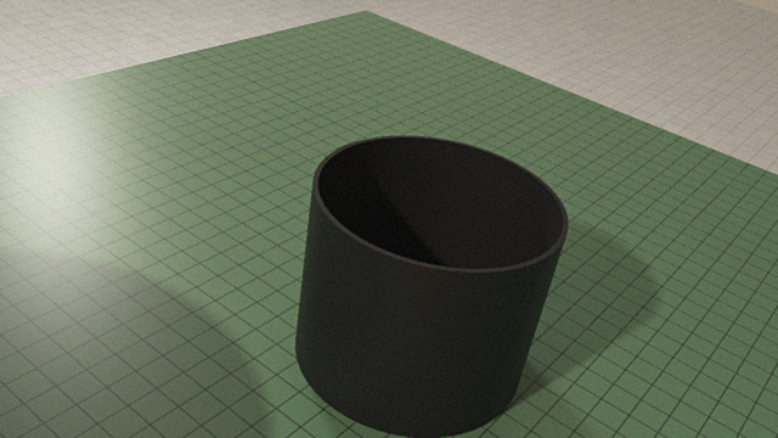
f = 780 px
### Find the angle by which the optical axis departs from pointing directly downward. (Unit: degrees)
58 deg

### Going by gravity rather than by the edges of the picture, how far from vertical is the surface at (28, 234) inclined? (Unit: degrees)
90 deg

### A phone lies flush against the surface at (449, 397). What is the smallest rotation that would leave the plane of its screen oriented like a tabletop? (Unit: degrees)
90 deg

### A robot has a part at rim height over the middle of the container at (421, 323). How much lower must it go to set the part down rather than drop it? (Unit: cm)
6 cm

